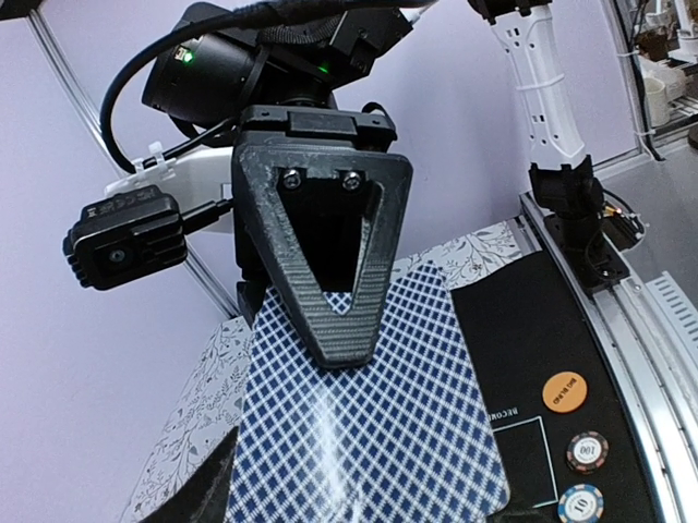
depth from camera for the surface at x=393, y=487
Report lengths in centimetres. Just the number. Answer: 6.4
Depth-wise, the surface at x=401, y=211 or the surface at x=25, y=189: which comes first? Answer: surface at x=401, y=211
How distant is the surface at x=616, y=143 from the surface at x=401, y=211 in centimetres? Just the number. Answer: 70.6
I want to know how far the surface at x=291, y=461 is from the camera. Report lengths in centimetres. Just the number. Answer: 7.2
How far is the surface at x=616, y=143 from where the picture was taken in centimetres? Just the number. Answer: 56.8
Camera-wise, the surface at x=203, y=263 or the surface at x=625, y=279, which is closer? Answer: surface at x=625, y=279
